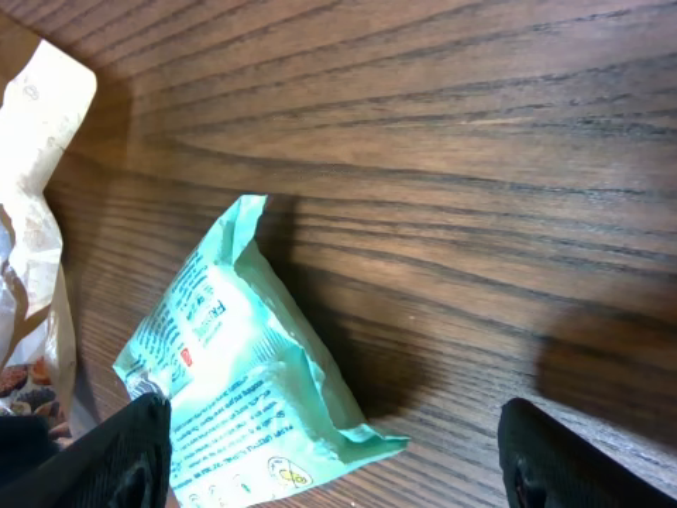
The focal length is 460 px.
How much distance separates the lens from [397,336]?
4.84 inches

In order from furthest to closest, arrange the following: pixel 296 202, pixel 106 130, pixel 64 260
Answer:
pixel 64 260 → pixel 106 130 → pixel 296 202

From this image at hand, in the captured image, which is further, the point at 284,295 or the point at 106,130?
the point at 106,130

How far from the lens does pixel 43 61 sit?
0.170m

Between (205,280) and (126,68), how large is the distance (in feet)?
0.320

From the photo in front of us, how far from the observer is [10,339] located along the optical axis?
21.2 cm

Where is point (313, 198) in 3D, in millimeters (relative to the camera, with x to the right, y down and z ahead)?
(-7, -16, 129)

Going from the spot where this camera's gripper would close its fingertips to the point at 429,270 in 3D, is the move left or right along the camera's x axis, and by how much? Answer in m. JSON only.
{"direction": "right", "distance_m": 0.021}

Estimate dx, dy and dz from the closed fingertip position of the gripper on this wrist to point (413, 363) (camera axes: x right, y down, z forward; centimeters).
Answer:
(1.8, -0.5, 2.7)

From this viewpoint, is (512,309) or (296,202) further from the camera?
(296,202)

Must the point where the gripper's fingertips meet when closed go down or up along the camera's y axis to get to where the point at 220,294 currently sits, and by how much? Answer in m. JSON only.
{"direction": "up", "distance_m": 0.024}

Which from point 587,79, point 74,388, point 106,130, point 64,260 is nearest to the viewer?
point 587,79

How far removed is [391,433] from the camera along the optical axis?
132 mm

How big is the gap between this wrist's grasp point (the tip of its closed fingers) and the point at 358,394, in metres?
0.041

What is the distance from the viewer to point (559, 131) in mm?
89

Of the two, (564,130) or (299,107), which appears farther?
(299,107)

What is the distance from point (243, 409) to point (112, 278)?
0.122m

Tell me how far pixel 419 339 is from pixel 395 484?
0.162ft

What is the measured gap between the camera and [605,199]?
0.087 m

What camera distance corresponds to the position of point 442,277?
0.111 m

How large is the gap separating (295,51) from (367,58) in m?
0.023

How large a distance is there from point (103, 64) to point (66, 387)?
0.171m

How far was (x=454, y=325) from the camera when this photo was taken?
11.2 cm

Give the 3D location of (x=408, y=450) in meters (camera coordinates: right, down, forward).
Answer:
(0.020, 0.056, 0.130)

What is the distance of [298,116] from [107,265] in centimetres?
13.2

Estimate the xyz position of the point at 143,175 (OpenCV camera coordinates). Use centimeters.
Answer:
(-7.4, -3.0, 17.5)

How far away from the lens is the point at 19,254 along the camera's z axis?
0.184 metres
